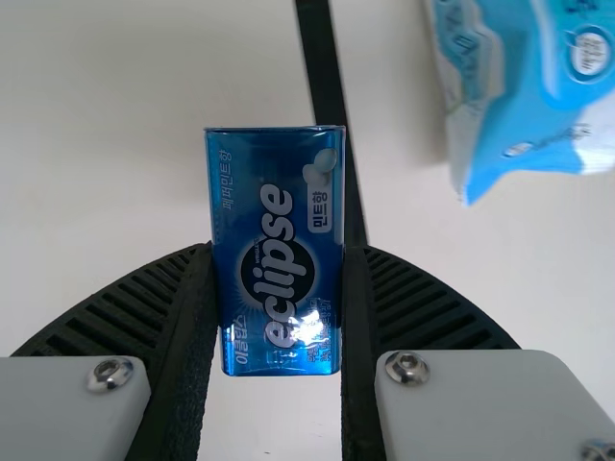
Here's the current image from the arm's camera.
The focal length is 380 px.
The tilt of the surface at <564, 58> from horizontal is 9 deg.
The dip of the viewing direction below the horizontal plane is 80 deg.
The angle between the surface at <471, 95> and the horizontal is 79 deg.
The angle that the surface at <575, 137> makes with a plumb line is 50 deg.
